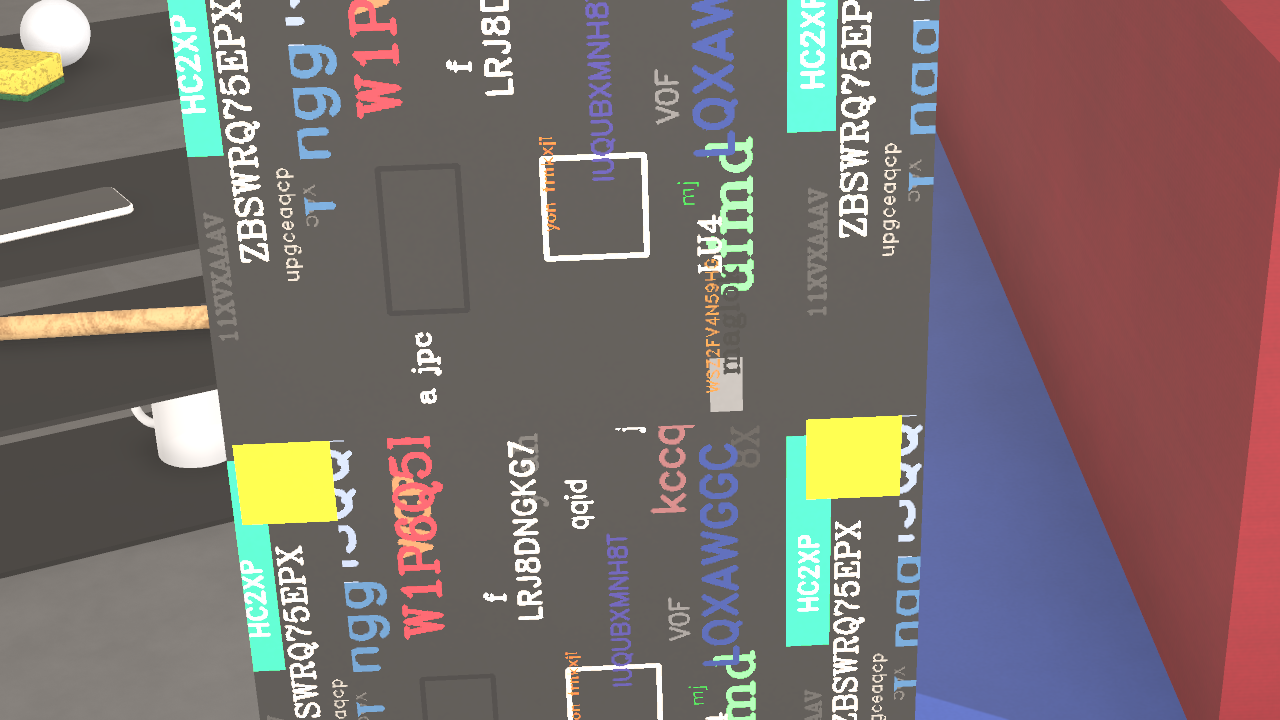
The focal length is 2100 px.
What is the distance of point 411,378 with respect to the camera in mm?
266

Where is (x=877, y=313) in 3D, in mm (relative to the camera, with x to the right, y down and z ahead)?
(30, -6, 265)

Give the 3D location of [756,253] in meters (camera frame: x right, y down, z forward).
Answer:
(0.014, -0.013, 0.261)

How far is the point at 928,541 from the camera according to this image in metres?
0.413

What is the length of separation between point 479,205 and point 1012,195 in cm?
27.3

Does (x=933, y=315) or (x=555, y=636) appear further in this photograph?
(x=933, y=315)

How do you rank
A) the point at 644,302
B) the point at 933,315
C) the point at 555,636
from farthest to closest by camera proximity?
the point at 933,315
the point at 555,636
the point at 644,302

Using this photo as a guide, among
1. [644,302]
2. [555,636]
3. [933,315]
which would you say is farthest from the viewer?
[933,315]

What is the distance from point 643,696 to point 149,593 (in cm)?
184.4

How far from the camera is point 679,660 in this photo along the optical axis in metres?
0.286

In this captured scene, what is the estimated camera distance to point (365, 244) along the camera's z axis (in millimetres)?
258

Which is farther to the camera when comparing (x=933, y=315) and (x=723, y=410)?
(x=933, y=315)

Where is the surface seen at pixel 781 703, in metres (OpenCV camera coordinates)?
(0.020, 0.047, 0.290)

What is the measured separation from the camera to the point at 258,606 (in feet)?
0.918

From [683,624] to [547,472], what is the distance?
30 millimetres

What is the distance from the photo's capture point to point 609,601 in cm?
28.2

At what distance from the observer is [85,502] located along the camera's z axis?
221.6 cm

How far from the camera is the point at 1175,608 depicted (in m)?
0.363

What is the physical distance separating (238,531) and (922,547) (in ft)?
0.573

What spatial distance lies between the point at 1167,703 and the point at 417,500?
15.5 cm

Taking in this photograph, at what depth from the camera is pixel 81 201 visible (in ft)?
7.009

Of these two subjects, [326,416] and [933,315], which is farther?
[933,315]
